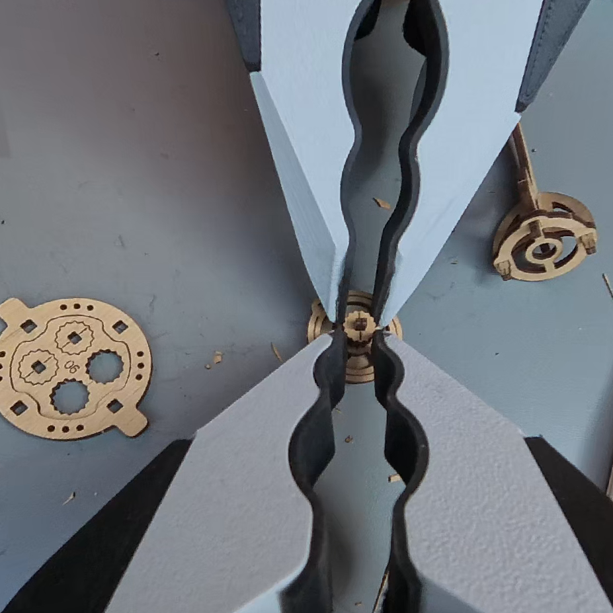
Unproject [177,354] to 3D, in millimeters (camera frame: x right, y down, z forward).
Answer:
(-37, 16, 162)

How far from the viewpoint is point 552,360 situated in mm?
170

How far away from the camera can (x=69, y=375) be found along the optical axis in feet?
0.505

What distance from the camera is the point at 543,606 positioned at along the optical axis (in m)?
0.059

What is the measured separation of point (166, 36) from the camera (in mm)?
205

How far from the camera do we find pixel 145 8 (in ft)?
0.684

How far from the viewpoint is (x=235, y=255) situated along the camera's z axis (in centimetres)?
17.6

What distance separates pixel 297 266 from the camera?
176 mm

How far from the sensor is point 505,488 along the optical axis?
0.078 meters

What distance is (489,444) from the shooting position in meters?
0.088
